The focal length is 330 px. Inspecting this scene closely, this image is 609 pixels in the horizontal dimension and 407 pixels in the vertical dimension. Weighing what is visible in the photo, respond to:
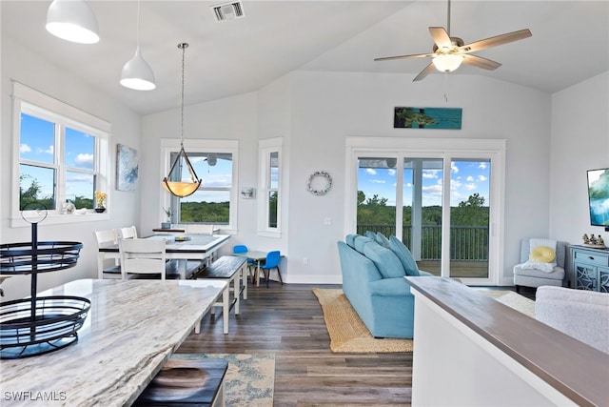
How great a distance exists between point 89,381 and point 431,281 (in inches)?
54.3

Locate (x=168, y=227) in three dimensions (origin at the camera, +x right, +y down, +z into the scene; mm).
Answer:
(-2124, 373, 5109)

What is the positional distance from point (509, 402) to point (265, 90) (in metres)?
5.62

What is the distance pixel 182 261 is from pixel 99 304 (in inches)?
97.6

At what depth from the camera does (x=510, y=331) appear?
927 mm

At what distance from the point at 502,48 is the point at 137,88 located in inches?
183

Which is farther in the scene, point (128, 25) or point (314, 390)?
point (128, 25)

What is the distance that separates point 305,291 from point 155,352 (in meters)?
4.13

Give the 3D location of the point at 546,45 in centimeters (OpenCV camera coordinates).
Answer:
(314, -205, 423)

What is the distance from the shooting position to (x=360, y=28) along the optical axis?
4336 millimetres

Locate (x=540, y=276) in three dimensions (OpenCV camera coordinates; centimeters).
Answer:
(345, 107, 477)

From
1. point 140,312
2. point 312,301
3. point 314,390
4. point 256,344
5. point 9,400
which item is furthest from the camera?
point 312,301

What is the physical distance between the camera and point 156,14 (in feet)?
10.3

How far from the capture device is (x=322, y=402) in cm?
214

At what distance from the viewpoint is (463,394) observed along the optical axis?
1177 mm

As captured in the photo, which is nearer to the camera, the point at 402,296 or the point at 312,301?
the point at 402,296

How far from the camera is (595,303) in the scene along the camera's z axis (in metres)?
1.43

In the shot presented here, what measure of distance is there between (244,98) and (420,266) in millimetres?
4295

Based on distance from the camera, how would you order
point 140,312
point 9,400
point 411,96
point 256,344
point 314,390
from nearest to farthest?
point 9,400 → point 140,312 → point 314,390 → point 256,344 → point 411,96

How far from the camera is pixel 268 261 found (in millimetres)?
5148

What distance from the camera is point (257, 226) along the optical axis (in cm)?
589

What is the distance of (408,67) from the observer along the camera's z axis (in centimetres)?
519

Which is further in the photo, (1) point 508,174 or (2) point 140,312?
(1) point 508,174
